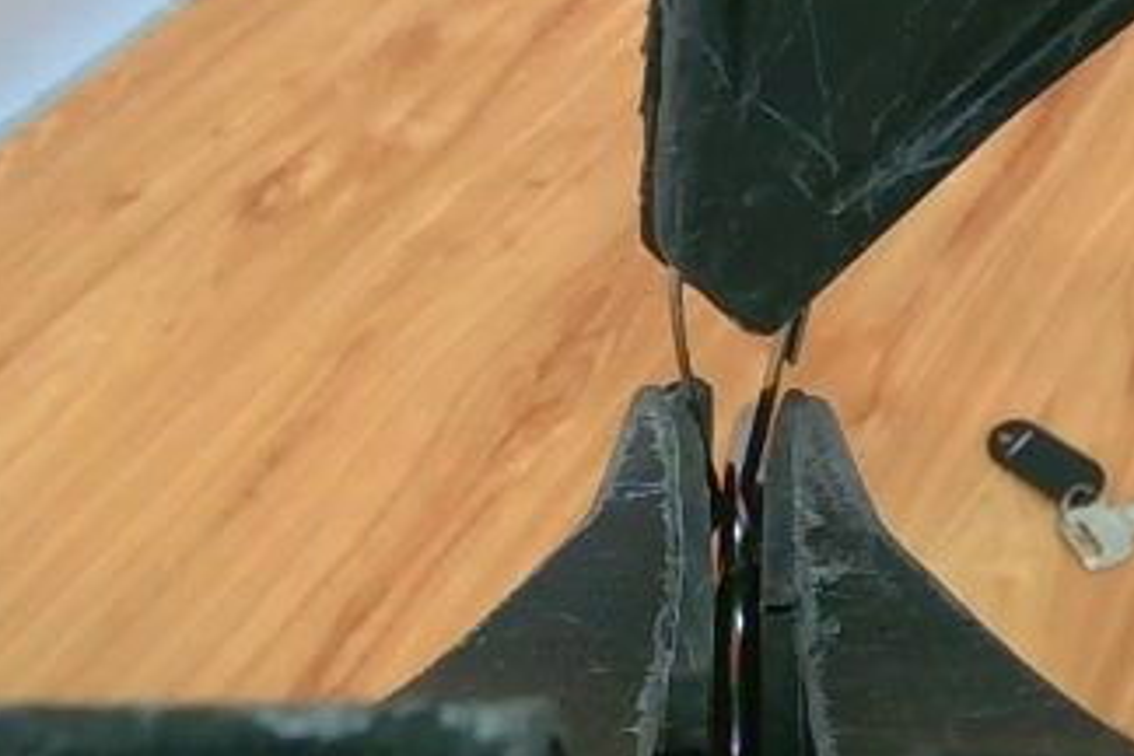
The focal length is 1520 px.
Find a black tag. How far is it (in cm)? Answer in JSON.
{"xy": [1030, 453], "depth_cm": 55.8}
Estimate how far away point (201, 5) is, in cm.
81.3
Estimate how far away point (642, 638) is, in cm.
8.7
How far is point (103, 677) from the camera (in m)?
0.52
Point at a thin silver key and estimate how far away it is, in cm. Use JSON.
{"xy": [1104, 530], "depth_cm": 53.5}
